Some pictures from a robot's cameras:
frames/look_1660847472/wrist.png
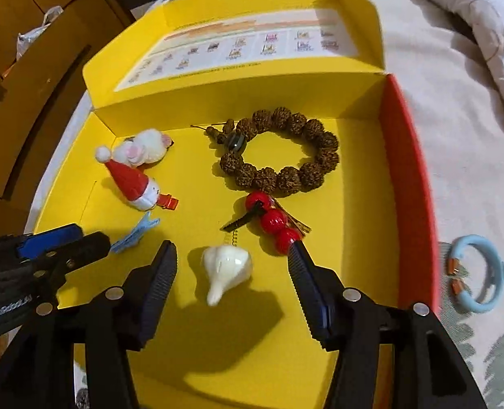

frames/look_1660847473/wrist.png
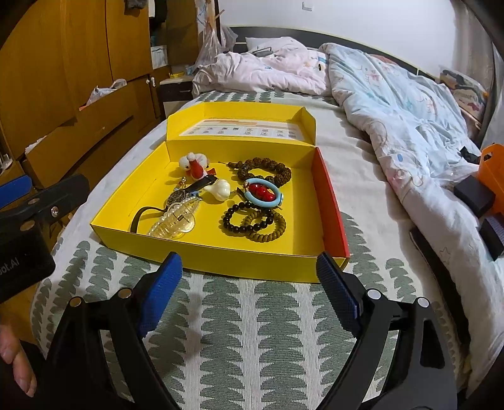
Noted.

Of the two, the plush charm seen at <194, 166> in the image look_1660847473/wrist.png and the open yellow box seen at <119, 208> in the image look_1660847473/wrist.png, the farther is the plush charm.
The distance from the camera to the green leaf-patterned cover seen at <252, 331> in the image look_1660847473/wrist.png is 17.8cm.
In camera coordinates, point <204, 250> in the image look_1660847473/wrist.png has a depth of 19.1cm.
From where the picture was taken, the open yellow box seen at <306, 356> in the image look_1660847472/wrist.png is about 14.1cm away.
